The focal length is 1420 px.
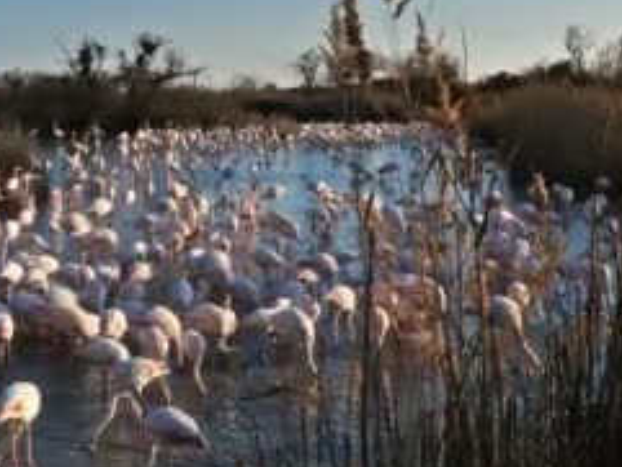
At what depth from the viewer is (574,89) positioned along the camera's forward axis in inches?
825

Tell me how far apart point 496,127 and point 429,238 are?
2334 centimetres

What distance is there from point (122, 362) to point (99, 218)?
29.3 ft

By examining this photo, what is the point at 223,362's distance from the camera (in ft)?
32.3

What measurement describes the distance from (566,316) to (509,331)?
157 inches

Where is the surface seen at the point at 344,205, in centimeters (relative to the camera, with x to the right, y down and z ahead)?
(42, -36, 1779)

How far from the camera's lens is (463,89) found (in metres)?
3.32

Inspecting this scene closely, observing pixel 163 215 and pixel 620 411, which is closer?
pixel 620 411

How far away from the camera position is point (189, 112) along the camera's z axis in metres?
42.4

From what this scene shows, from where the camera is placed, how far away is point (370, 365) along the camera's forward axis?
11.2 ft

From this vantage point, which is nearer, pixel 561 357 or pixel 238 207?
pixel 561 357

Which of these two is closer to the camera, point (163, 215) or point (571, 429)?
point (571, 429)

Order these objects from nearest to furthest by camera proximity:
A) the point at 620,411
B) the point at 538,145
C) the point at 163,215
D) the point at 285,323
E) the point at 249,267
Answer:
the point at 620,411 < the point at 285,323 < the point at 249,267 < the point at 163,215 < the point at 538,145

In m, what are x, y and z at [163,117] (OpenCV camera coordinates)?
(-4.38, -3.46, 42.16)

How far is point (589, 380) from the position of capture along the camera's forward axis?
10.6 ft

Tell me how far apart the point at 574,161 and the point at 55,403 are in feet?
43.1

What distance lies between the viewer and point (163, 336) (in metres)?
8.71

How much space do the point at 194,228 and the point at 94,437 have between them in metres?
6.30

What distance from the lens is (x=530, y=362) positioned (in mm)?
4250

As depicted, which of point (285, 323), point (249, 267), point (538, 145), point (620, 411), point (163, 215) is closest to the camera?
point (620, 411)

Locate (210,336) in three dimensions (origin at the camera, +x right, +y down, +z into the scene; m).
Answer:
(-0.74, 0.76, 10.48)

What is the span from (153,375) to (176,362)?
5.51 feet

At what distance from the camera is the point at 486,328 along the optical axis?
308cm
